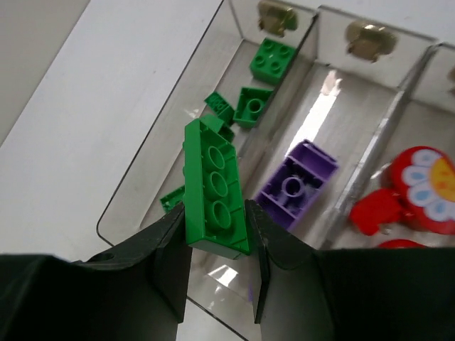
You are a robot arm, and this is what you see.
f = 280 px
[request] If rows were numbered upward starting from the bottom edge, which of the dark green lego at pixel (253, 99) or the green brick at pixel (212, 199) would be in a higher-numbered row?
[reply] The dark green lego
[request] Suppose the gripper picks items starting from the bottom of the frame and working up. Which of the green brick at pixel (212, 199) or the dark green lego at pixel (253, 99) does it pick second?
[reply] The dark green lego
